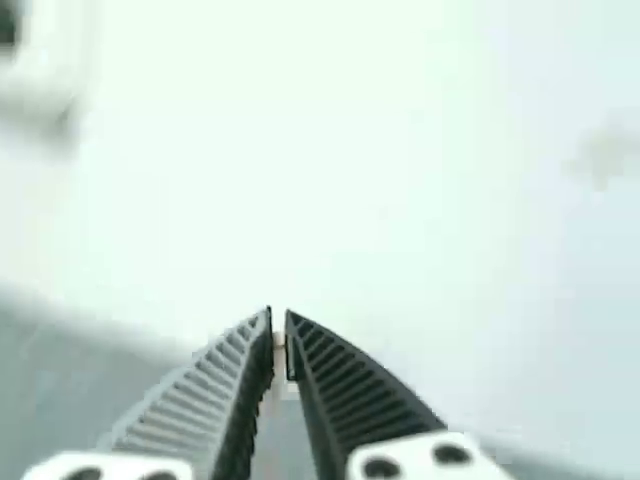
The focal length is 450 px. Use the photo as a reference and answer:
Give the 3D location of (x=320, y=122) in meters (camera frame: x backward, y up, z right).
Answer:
(-0.415, 0.104, 0.008)

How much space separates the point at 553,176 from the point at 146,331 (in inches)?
18.08

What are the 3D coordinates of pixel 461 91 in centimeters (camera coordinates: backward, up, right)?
(-39.3, 12.5, 13.0)

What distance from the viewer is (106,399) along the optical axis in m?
0.440

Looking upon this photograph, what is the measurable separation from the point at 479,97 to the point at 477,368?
310 mm

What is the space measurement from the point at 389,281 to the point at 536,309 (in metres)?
0.157

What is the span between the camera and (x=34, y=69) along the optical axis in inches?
16.44

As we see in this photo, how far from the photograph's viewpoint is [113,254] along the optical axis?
50.5 centimetres

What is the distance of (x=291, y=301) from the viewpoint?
0.514 meters

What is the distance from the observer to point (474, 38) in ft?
1.223

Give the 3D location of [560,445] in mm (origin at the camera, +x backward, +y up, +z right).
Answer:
(-569, -261, 312)

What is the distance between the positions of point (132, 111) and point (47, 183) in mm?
131

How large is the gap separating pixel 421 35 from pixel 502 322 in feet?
1.014

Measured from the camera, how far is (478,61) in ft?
1.250

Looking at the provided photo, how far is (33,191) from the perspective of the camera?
0.477 meters

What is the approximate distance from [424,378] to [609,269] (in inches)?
9.12

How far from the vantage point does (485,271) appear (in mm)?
470

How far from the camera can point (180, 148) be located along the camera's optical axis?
43.9 cm
